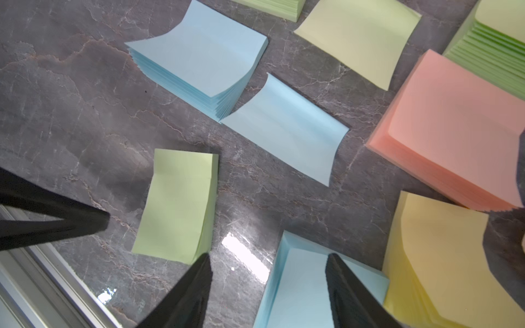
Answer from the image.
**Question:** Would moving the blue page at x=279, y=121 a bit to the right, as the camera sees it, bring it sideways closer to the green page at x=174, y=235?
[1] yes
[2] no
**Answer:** 2

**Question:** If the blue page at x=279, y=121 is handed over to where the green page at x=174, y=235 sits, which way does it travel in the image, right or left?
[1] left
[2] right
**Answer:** 1

